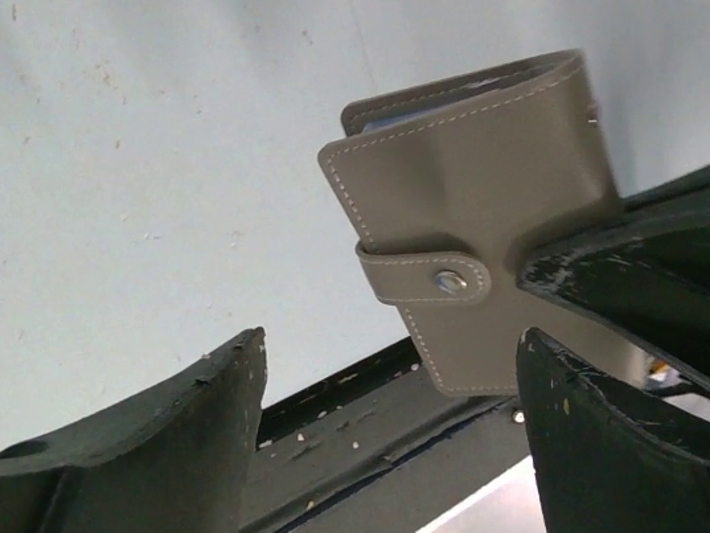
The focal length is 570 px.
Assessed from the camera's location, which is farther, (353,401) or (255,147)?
(353,401)

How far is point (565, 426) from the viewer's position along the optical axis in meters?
0.105

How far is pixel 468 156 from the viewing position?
15.4cm

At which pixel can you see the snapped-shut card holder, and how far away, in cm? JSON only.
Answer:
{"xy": [479, 193], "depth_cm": 15.9}

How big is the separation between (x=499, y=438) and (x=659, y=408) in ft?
1.103

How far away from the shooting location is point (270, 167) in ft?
0.989

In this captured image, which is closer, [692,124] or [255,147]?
[255,147]

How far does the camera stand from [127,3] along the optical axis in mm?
260

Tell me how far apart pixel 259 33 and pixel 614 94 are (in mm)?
257

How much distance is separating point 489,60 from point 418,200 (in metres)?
0.218

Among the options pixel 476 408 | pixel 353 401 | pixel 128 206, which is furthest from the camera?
pixel 476 408

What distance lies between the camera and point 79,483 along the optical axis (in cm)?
6.5

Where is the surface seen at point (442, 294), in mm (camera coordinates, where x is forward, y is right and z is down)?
(182, 28, 9)

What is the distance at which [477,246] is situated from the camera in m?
0.169

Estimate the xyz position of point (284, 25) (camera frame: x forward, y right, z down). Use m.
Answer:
(0.290, -0.035, -0.121)

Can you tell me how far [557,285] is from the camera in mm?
163

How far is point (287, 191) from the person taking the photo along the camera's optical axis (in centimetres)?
30.8

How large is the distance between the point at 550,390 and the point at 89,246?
0.230m
